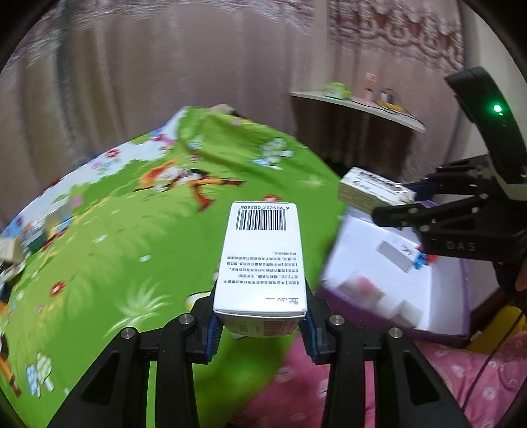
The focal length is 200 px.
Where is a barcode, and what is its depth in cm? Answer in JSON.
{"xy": [261, 219], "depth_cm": 10.8}
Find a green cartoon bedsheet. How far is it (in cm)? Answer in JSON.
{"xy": [132, 230], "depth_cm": 28.6}
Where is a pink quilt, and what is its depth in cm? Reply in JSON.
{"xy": [296, 390], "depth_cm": 15.8}
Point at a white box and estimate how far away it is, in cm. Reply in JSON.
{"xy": [379, 263], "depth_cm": 35.6}
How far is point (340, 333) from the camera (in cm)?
6.5
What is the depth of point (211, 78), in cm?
56.2
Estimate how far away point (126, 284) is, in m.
0.213
